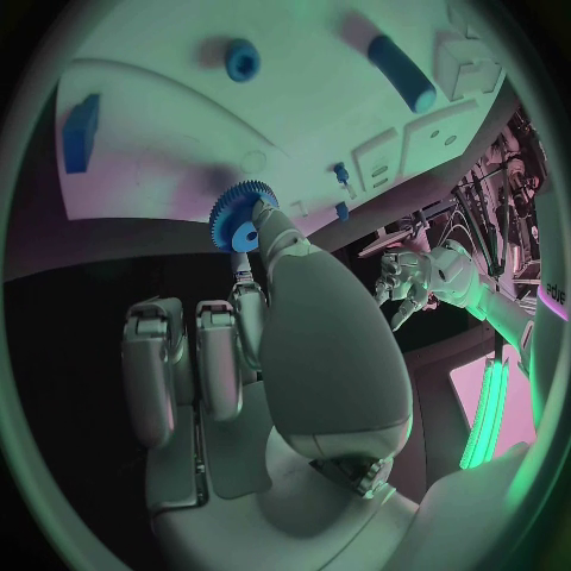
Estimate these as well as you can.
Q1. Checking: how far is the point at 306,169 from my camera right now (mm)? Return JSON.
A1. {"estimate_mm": 147}

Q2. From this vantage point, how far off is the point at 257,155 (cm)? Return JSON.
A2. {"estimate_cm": 11.1}

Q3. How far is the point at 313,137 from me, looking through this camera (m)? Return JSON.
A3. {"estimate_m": 0.100}

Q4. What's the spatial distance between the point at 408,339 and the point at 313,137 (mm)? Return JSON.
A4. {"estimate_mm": 3285}

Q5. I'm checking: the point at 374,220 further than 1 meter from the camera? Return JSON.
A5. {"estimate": false}

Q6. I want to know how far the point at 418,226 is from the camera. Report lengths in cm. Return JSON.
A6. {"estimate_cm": 106.9}

